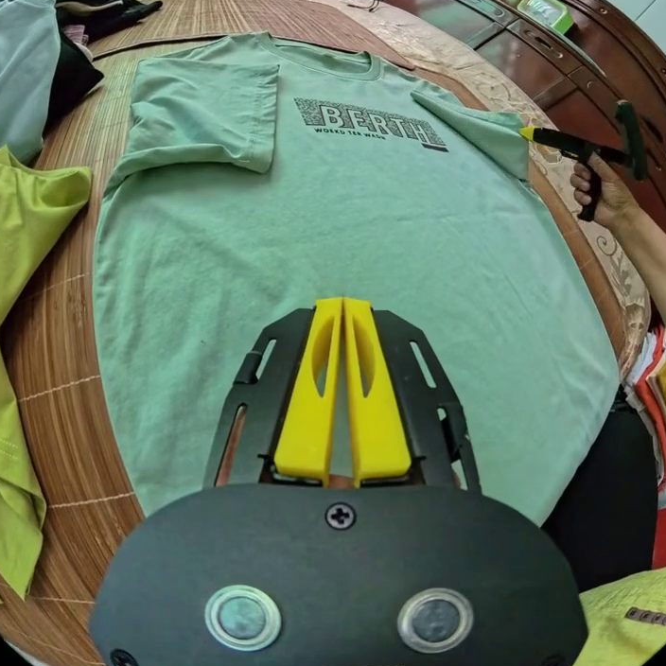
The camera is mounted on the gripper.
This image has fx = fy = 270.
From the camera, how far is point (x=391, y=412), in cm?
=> ~7.7 centimeters.
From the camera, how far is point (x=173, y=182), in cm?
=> ~19.5 centimeters.
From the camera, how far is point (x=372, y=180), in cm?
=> ~26.7 centimeters.
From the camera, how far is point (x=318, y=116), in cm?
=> ~27.5 centimeters.
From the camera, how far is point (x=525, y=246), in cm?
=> ~33.5 centimeters.
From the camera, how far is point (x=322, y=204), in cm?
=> ~23.5 centimeters.
